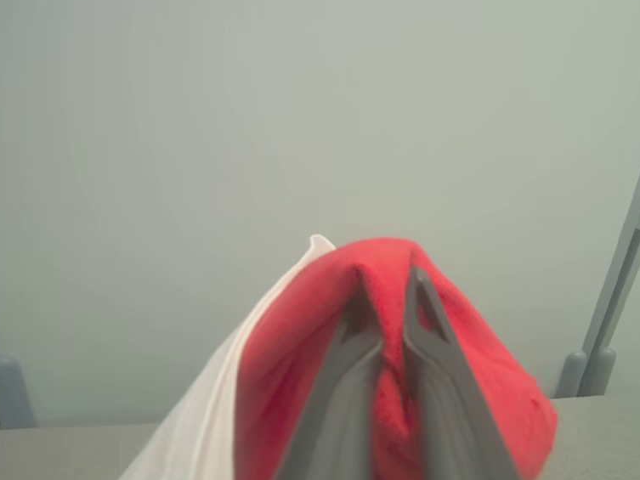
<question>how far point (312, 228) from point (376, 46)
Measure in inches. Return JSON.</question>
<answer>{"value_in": 9.9}</answer>
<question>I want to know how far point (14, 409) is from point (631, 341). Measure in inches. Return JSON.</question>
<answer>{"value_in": 41.5}</answer>
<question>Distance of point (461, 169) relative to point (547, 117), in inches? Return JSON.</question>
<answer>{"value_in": 5.7}</answer>
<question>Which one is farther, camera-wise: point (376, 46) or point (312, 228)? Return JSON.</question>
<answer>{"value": "point (312, 228)"}</answer>
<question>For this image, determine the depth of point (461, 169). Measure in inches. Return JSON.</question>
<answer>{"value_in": 22.8}</answer>
